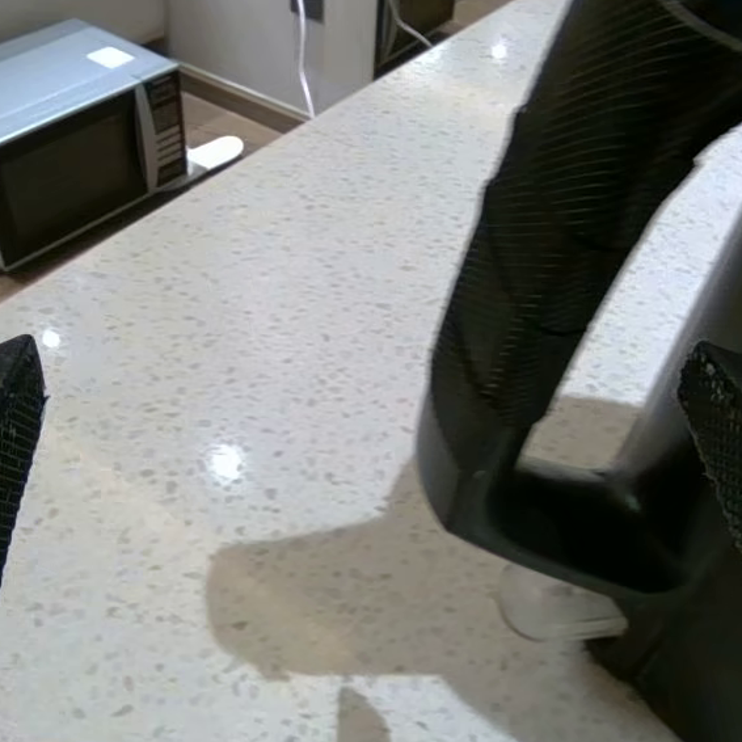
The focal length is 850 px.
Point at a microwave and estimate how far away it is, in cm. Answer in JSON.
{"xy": [36, 126], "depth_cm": 144.9}
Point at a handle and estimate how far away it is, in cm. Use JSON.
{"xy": [729, 17], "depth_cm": 9.9}
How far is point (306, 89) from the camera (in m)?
1.828
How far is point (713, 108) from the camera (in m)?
0.105
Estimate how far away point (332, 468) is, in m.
0.269
